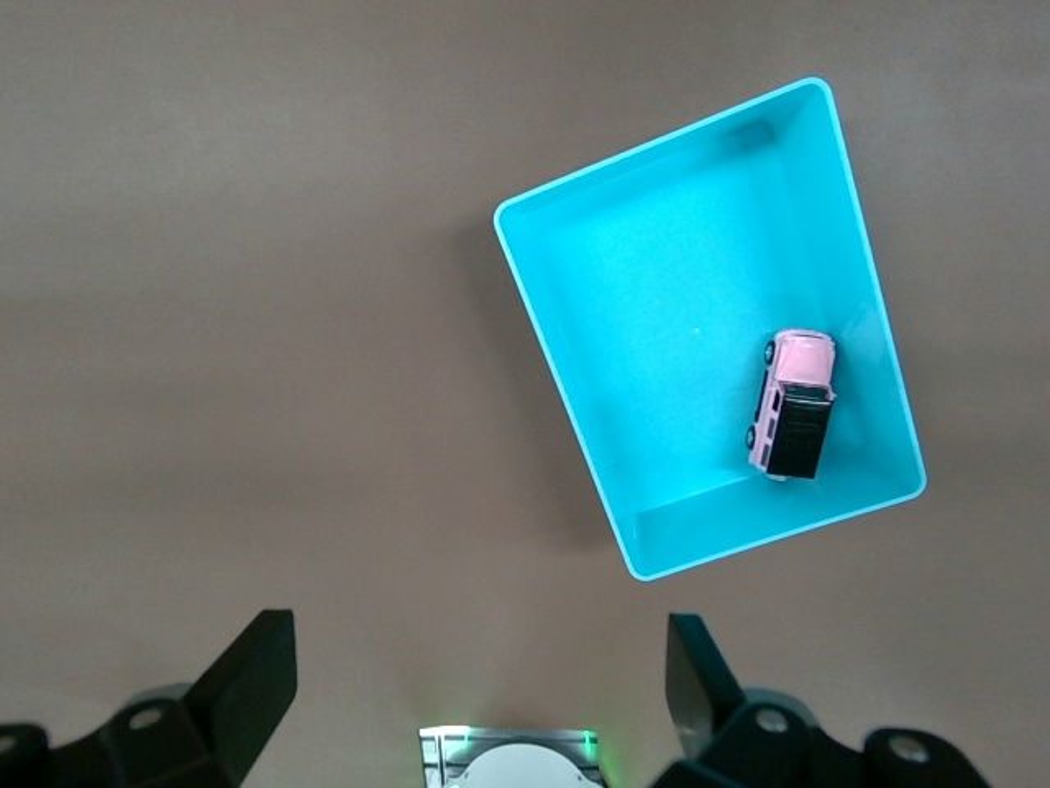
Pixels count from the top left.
width of the pink jeep toy in scene: 58 mm
camera-to-glossy turquoise plastic box distance: 542 mm
the pink jeep toy longest visible dimension: 129 mm
the pink jeep toy observed depth: 528 mm
